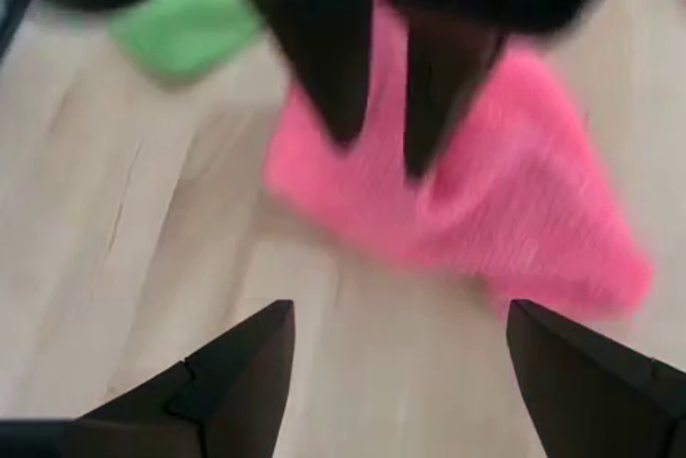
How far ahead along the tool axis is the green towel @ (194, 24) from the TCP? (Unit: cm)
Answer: Close to 21.3 cm.
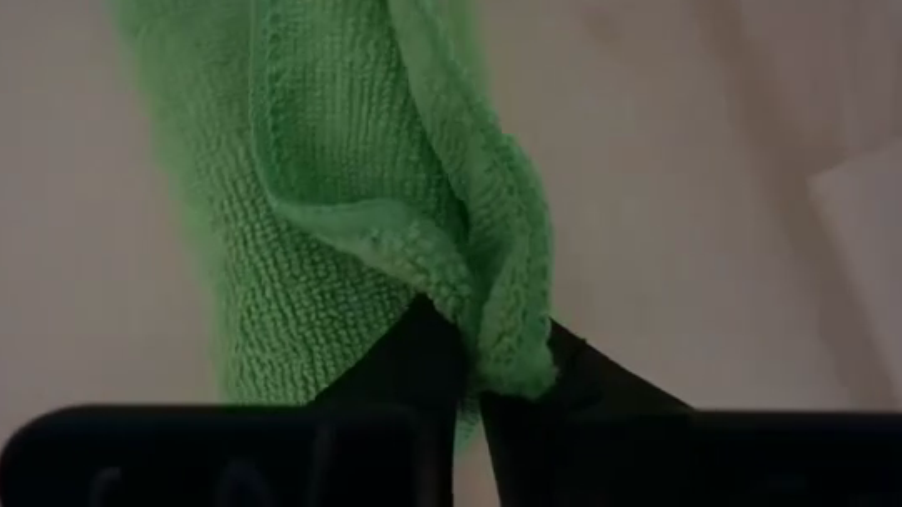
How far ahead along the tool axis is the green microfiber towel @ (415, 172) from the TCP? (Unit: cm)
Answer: Close to 1.6 cm.
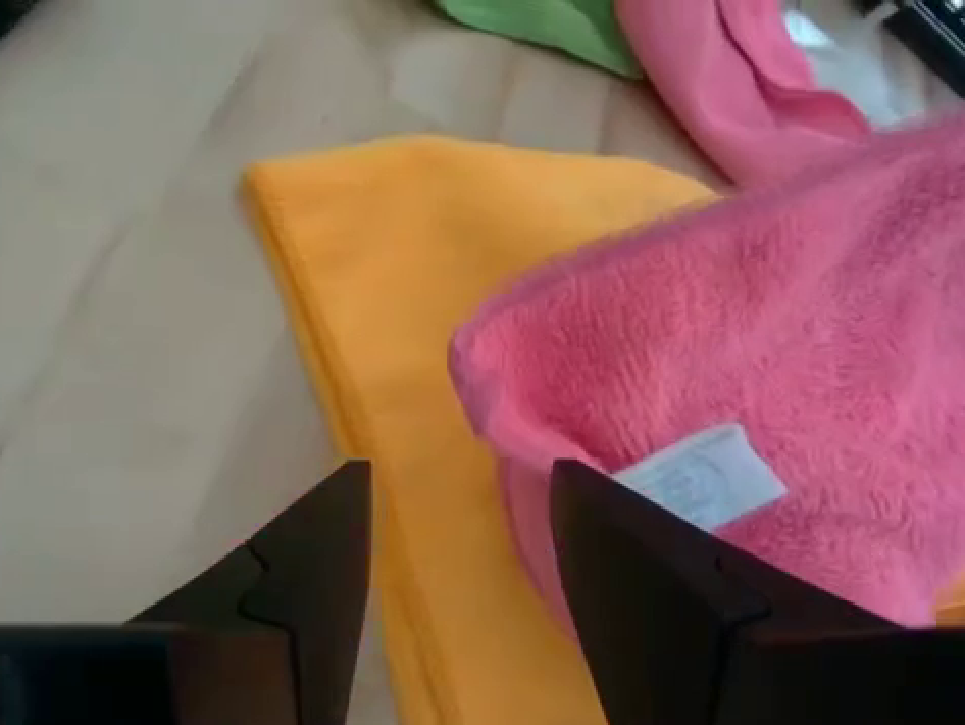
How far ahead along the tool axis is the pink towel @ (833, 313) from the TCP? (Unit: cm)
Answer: Close to 6.0 cm.
